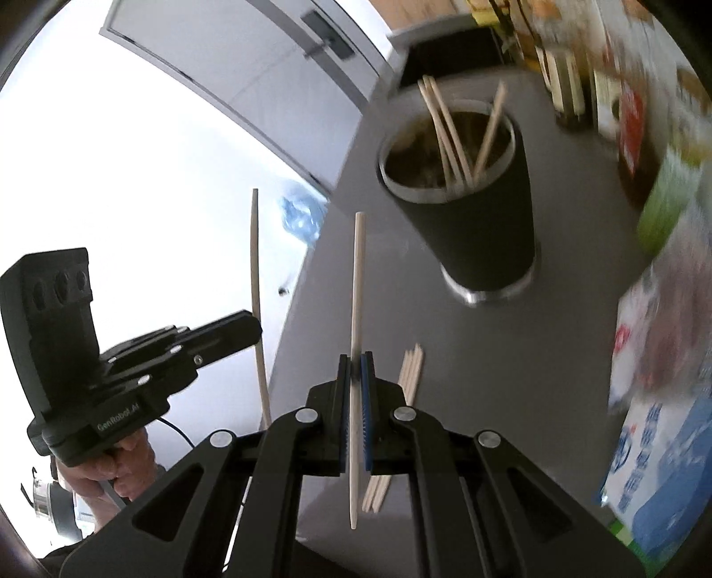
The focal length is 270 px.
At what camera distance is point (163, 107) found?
0.927 metres

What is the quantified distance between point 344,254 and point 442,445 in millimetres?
352

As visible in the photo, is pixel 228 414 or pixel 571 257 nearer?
pixel 571 257

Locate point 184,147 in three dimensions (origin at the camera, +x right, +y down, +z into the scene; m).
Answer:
(-0.896, -0.789, 1.104)

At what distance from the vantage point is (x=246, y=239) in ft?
4.901

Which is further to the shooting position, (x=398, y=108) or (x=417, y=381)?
(x=398, y=108)

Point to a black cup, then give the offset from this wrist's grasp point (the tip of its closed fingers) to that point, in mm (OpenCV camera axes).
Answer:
(481, 222), offset (72, -78, 11)

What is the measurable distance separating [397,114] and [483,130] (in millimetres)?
404

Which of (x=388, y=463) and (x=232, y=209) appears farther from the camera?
(x=232, y=209)

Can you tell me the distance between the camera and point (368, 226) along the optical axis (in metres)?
0.394

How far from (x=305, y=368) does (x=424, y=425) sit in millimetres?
308

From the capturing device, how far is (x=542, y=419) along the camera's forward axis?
0.181 metres

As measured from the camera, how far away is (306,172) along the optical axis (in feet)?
5.408

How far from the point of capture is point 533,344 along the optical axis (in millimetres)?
212

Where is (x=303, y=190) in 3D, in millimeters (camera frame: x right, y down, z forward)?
(-332, -703, 1732)

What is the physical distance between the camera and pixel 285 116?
1203mm

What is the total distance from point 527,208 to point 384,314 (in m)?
0.210

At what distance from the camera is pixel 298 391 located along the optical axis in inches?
13.97
